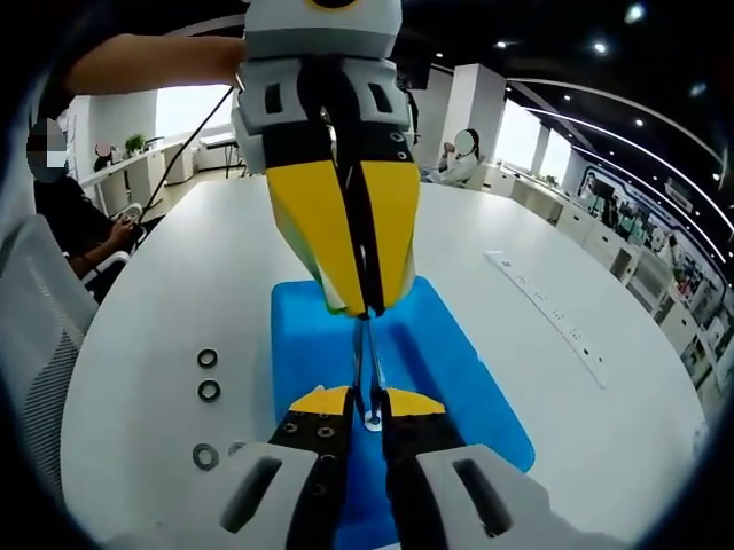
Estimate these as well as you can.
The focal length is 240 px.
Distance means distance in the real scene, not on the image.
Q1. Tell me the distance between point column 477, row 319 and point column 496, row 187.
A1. 122.3 inches.

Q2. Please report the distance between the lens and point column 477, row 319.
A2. 9.6 inches.

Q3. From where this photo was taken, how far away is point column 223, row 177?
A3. 118.4 inches.

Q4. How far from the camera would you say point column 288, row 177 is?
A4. 2.5 inches.

